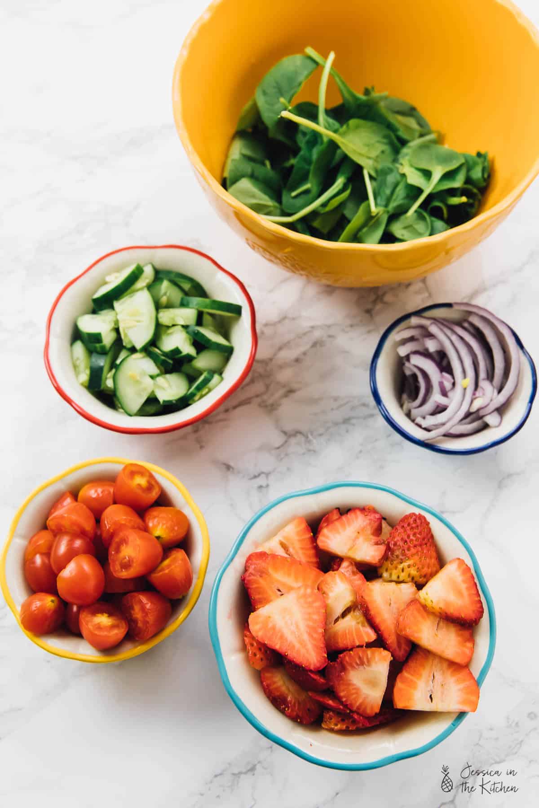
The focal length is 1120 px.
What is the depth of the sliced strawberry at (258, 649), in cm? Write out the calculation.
Endpoints: (244, 629), (278, 664)
Physical size ≈ 2.4 cm
Apparent size = √((278 − 244)² + (664 − 629)²) = 49 px
Distance = focal length × physical size / apparent size = 1120 × 2.4 / 49 = 54.9 cm
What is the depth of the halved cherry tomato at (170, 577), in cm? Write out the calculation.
Endpoints: (186, 553), (158, 592)
Physical size ≈ 2.4 cm
Apparent size = √((186 − 158)² + (592 − 553)²) = 48 px
Distance = focal length × physical size / apparent size = 1120 × 2.4 / 48 = 56.0 cm
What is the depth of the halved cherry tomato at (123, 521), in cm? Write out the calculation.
Endpoints: (101, 538), (141, 518)
Physical size ≈ 2.3 cm
Apparent size = √((141 − 101)² + (538 − 518)²) = 45 px
Distance = focal length × physical size / apparent size = 1120 × 2.3 / 45 = 57.2 cm
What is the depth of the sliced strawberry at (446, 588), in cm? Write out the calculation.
Endpoints: (435, 575), (480, 620)
Physical size ≈ 3.1 cm
Apparent size = √((480 − 435)² + (620 − 575)²) = 64 px
Distance = focal length × physical size / apparent size = 1120 × 3.1 / 64 = 54.2 cm
